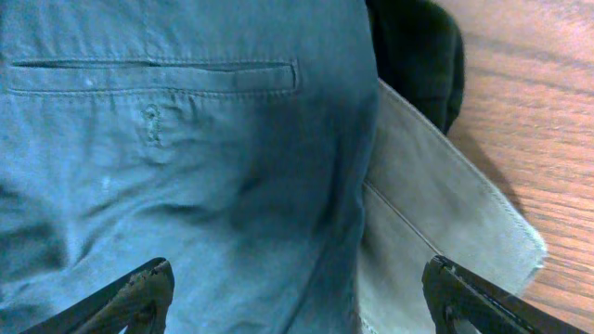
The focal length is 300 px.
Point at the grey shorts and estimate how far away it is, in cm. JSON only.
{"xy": [140, 186], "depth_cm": 14.8}
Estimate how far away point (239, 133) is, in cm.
14.2
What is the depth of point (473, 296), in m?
0.07
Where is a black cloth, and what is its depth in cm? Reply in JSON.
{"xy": [418, 46], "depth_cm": 14.8}
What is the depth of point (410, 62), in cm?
14.9
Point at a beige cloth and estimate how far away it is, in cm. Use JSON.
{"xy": [436, 213], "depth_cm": 13.4}
